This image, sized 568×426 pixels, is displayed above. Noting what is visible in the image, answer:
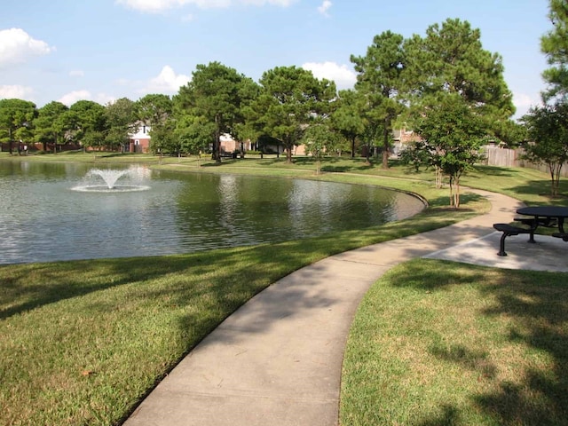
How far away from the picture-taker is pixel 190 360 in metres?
5.07

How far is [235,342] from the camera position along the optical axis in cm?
557

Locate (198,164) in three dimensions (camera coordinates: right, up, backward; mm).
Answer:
(-10854, 6130, -59281)

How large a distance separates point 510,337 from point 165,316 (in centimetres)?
430

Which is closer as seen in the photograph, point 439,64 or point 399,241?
point 399,241

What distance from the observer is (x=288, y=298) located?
7230mm

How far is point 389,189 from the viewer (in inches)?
1353

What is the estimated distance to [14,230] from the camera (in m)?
17.4

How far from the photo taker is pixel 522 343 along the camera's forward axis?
17.6 ft

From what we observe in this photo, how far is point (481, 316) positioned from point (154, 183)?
113 ft

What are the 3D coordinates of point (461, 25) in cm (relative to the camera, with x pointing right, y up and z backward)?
(1533, 1625, -4050)

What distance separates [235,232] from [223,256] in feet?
21.5

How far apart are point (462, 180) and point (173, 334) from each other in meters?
33.1

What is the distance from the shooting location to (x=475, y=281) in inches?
310

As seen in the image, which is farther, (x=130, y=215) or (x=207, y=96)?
(x=207, y=96)

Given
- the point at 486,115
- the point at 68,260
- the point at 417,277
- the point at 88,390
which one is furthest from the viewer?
the point at 486,115

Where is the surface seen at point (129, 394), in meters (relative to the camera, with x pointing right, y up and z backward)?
(-1.42, -1.67, -4.30)

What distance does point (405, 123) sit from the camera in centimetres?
4012

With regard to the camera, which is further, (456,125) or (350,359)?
(456,125)

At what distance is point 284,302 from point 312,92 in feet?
164

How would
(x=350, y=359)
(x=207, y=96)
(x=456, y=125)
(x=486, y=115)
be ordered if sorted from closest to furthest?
(x=350, y=359), (x=456, y=125), (x=486, y=115), (x=207, y=96)

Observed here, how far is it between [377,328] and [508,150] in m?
51.6

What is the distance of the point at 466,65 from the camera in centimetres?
3875
